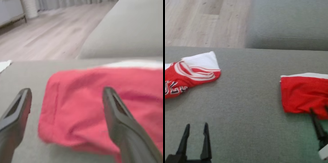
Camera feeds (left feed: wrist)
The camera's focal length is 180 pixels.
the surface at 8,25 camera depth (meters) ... 3.2
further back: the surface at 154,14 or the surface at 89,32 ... surface at 89,32
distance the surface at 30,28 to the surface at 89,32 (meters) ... 1.1
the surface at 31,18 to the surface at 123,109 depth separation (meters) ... 3.2
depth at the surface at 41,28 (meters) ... 2.5
